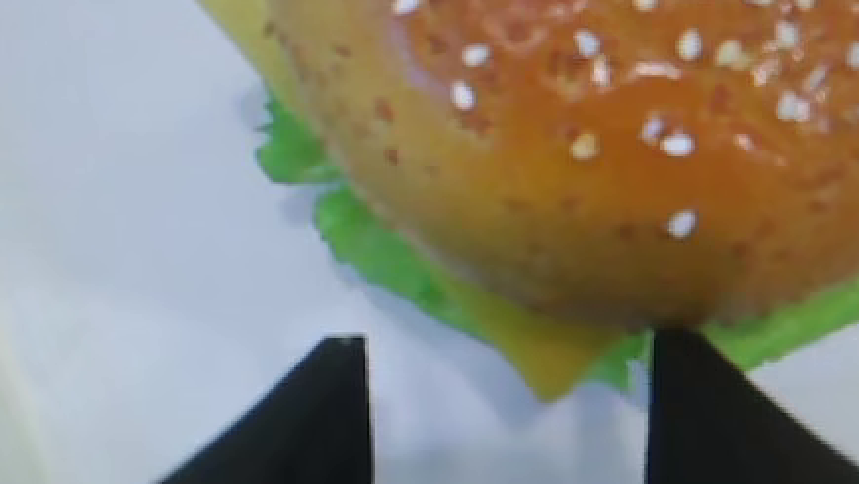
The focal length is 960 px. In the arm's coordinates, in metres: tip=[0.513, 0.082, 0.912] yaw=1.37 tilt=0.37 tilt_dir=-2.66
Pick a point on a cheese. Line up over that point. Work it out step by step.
Cheese: at (546, 350)
Going straight down, the gripper lands at: (542, 384)
Gap right in the image: about 0.001 m
Gap up in the image: about 0.006 m
Image right, in the arm's axes = (cos(yaw), sin(yaw)) = (cos(1.37), sin(1.37)) = (0.199, 0.980)
Image up, in the arm's axes = (-sin(yaw), cos(yaw)) = (-0.980, 0.199)
Move = gap right * image right + gap up * image up = 0.001 * (0.199, 0.980) + 0.006 * (-0.980, 0.199) = (-0.006, 0.002) m
Goal = tip + move = (0.513, 0.082) + (-0.006, 0.002) = (0.507, 0.084) m
Length of the move = sqrt((-0.006)^2 + 0.002^2) = 0.006 m
Lined up before the move (within 0.02 m)? 0.006 < 0.02, so yes
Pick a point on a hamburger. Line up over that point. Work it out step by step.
Hamburger: at (682, 46)
Going straight down, the gripper lands at: (542, 384)
Gap right in the image: about 0.022 m
Gap up in the image: about 0.046 m
Image right, in the arm's axes = (cos(yaw), sin(yaw)) = (cos(1.37), sin(1.37)) = (0.199, 0.980)
Image up, in the arm's axes = (-sin(yaw), cos(yaw)) = (-0.980, 0.199)
Move = gap right * image right + gap up * image up = 0.022 * (0.199, 0.980) + 0.046 * (-0.980, 0.199) = (-0.041, 0.031) m
Goal = tip + move = (0.513, 0.082) + (-0.041, 0.031) = (0.472, 0.113) m
Length of the move = sqrt((-0.041)^2 + 0.031^2) = 0.051 m
Lined up before the move (within 0.02 m)? 0.051 >= 0.02, so no
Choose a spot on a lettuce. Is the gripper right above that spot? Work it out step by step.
Lettuce: at (364, 245)
Going straight down, the gripper lands at: (542, 384)
Gap right in the image: about -0.032 m
Gap up in the image: about 0.020 m
Image right, in the arm's axes = (cos(yaw), sin(yaw)) = (cos(1.37), sin(1.37)) = (0.199, 0.980)
Image up, in the arm's axes = (-sin(yaw), cos(yaw)) = (-0.980, 0.199)
Move = gap right * image right + gap up * image up = -0.032 * (0.199, 0.980) + 0.020 * (-0.980, 0.199) = (-0.026, -0.027) m
Goal = tip + move = (0.513, 0.082) + (-0.026, -0.027) = (0.487, 0.055) m
Length of the move = sqrt((-0.026)^2 + (-0.027)^2) = 0.037 m
Lined up (within 0.02 m)? 0.037 >= 0.02, so no
